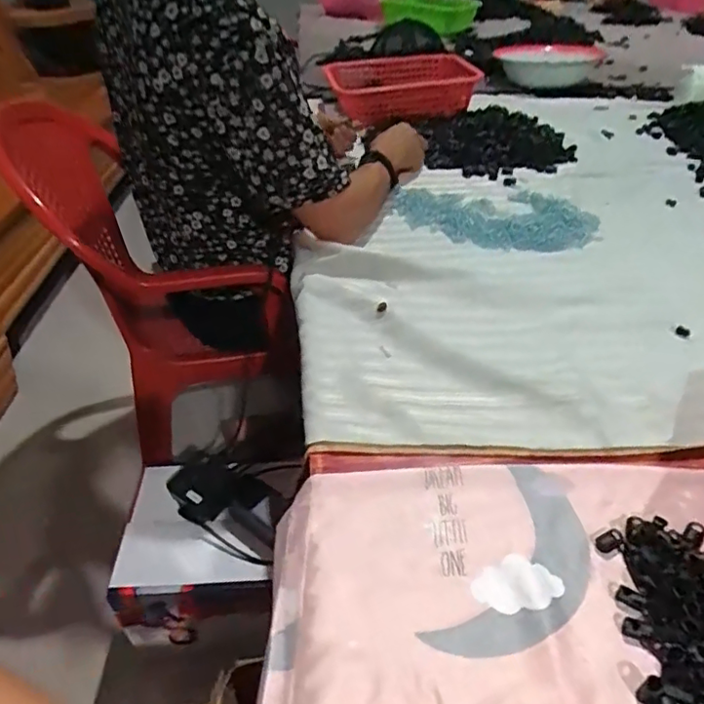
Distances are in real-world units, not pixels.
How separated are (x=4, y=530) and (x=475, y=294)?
3.545ft

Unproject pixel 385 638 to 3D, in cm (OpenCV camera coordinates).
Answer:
(2.3, 19.9, 40.2)

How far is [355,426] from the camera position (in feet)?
1.80

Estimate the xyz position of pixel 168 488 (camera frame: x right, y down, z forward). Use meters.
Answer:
(-0.270, 0.201, 0.847)

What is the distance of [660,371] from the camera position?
605mm

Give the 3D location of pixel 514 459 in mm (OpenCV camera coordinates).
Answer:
(144, 96, 512)

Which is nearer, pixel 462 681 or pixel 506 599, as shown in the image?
pixel 462 681

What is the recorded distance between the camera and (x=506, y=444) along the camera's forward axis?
20.83 inches

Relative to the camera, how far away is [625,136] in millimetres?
1105

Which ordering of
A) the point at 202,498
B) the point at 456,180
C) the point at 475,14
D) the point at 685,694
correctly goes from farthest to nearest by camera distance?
the point at 475,14 > the point at 456,180 > the point at 202,498 > the point at 685,694

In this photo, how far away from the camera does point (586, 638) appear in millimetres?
398

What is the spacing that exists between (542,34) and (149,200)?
146.9cm

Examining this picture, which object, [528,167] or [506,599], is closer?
[506,599]

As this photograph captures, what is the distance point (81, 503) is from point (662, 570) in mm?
1132

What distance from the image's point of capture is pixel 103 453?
47.76 inches

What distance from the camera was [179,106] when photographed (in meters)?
0.66

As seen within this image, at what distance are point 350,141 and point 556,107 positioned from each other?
1.721ft

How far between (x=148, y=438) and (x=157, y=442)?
1.8 cm

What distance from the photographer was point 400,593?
42.8 cm

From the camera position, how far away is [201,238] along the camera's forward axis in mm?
801

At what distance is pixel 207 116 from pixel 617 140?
807 mm

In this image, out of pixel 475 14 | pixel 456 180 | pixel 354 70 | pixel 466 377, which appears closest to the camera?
pixel 466 377

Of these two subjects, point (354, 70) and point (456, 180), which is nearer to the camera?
point (456, 180)
